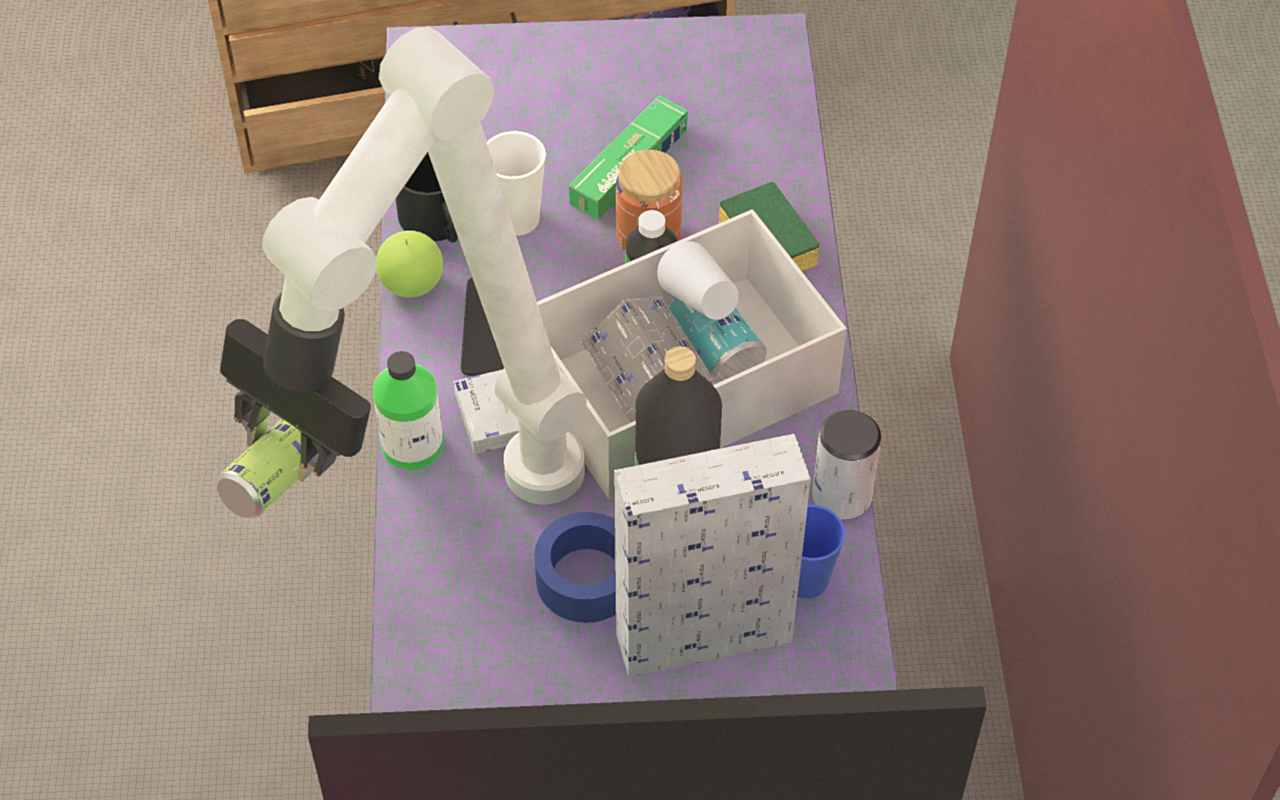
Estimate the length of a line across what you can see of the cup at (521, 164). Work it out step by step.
True size ~ 10.9 cm
Edge pixels: (511, 132), (538, 219)
Size in pixels = sqrt((538 - 511)**2 + (219 - 132)**2) = 91 px
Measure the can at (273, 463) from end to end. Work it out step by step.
True size ~ 9.2 cm
Edge pixels: (226, 506), (300, 440)
Size in pixels = sqrt((300 - 226)**2 + (506 - 440)**2) = 99 px
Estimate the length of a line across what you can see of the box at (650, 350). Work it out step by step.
True size ~ 10.3 cm
Edge pixels: (605, 379), (683, 331)
Size in pixels = sqrt((683 - 605)**2 + (379 - 331)**2) = 92 px
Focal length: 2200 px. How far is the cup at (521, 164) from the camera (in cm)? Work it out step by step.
Distance from the camera = focal length * true size / size in pixels = 2200 * 10.9 / 91 = 263.5 cm
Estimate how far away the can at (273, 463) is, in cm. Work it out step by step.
Distance from the camera = focal length * true size / size in pixels = 2200 * 9.2 / 99 = 204.4 cm
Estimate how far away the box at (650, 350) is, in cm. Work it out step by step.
Distance from the camera = focal length * true size / size in pixels = 2200 * 10.3 / 92 = 246.3 cm
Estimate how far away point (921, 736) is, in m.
1.890
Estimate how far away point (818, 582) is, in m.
2.328
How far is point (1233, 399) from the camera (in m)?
2.030
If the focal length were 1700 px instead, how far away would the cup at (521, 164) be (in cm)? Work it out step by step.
Distance from the camera = focal length * true size / size in pixels = 1700 * 10.9 / 91 = 203.6 cm
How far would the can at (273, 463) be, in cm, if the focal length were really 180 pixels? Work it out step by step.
Distance from the camera = focal length * true size / size in pixels = 180 * 9.2 / 99 = 16.7 cm
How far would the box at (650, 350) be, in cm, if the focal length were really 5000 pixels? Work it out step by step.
Distance from the camera = focal length * true size / size in pixels = 5000 * 10.3 / 92 = 559.8 cm
